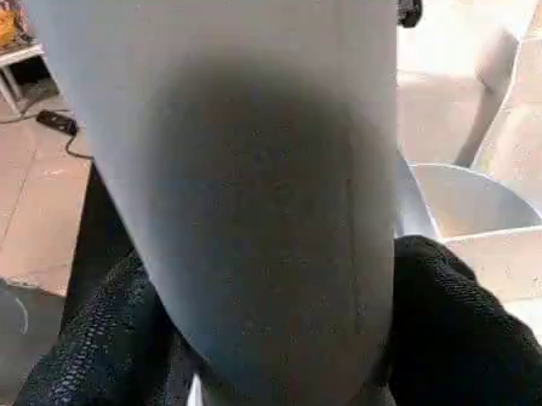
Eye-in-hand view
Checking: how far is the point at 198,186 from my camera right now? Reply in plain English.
The distance from the camera to the point at 198,186 is 6.0 centimetres.
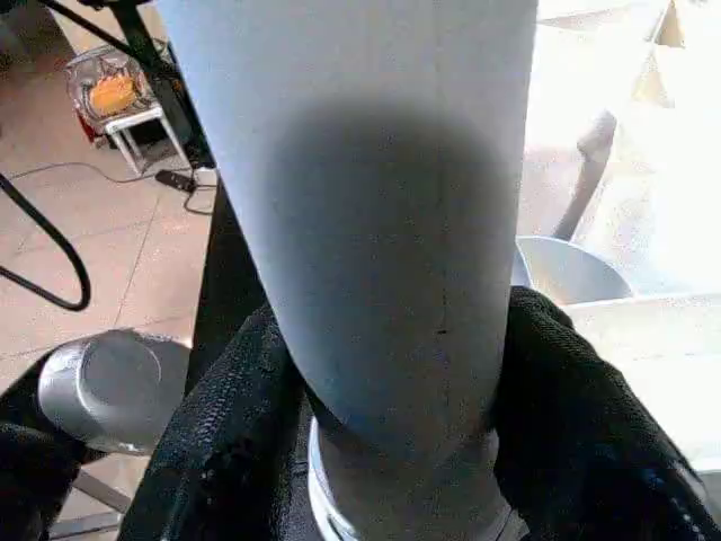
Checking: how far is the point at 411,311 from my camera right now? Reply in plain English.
The distance from the camera to the point at 411,311 is 6.3 centimetres.
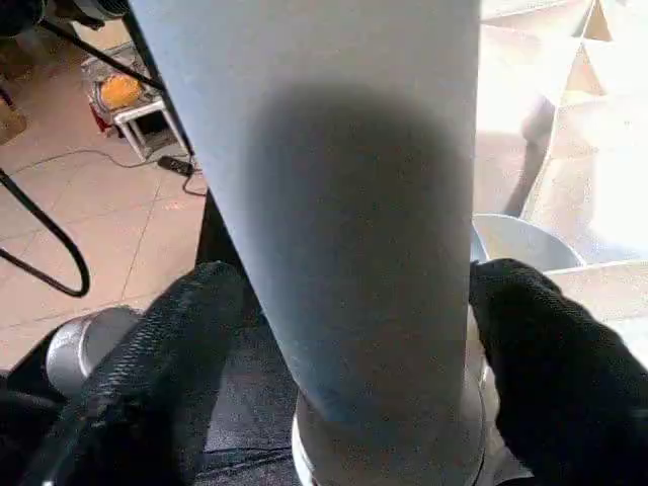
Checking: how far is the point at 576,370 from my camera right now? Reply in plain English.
The distance from the camera to the point at 576,370 is 6.7 centimetres.
